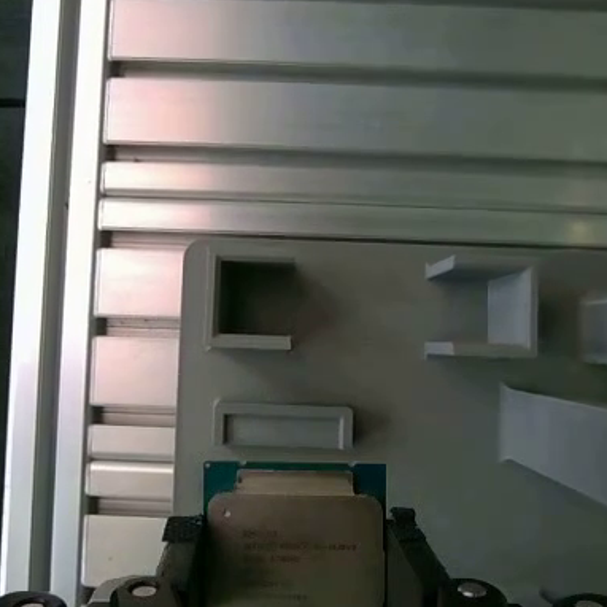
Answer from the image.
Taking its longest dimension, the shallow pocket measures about 5.6 centimetres.
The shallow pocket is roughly 1.8 centimetres across.
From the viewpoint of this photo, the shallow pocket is 25.9 centimetres away.
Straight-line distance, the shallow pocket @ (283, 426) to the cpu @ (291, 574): 11.2 centimetres.
